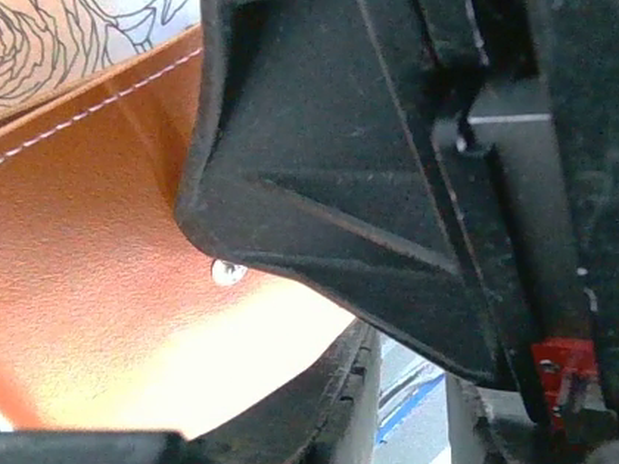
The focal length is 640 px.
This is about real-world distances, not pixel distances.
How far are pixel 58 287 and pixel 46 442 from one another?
9.9 cm

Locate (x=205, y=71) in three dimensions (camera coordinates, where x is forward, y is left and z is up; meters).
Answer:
(0.082, 0.012, 0.020)

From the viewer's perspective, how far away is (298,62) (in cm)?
8.1

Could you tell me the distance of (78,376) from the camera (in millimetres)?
142

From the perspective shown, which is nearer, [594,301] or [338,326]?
[594,301]

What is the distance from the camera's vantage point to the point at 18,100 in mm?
125

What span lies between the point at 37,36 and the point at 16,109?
0.014m

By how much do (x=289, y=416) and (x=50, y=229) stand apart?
0.063 metres

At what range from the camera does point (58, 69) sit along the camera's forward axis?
4.96 inches

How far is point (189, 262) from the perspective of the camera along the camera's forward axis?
5.72 inches

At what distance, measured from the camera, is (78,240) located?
0.128 metres

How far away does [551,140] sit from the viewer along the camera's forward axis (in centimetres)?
4.9

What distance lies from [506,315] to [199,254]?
0.092 meters

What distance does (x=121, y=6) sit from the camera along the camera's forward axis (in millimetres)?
126

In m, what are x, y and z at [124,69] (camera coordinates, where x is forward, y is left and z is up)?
(0.120, 0.032, 0.029)

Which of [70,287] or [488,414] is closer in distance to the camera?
[488,414]

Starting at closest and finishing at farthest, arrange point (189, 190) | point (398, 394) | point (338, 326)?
point (189, 190)
point (338, 326)
point (398, 394)

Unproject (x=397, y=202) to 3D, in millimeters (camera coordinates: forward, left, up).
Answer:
(87, -12, 4)

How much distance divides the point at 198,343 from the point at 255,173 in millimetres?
67

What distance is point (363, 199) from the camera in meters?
0.091

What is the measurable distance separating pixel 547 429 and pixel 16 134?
0.096 metres

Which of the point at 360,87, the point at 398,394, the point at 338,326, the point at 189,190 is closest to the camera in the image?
the point at 360,87
